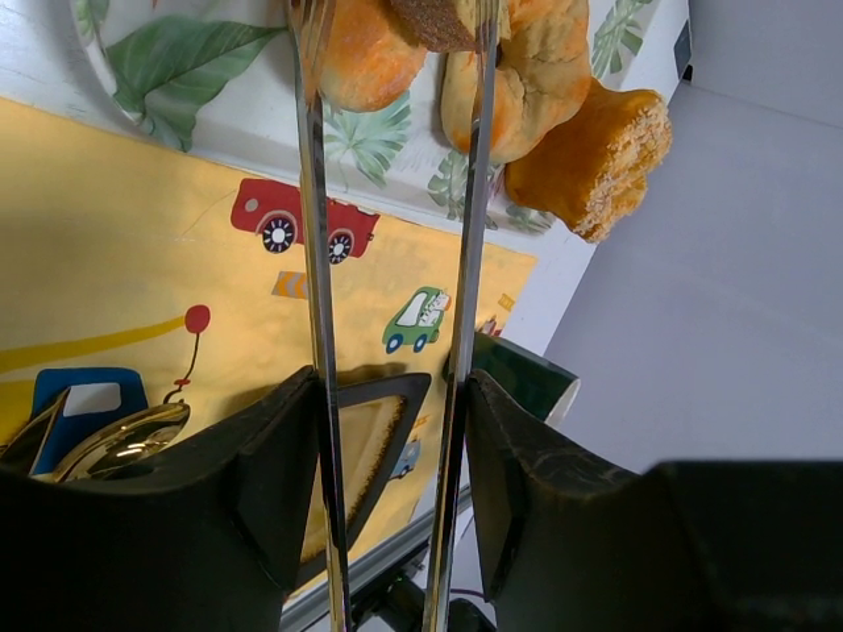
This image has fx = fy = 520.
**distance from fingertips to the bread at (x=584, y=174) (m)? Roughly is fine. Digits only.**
0.26

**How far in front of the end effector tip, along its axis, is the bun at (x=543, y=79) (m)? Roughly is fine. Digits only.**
0.21

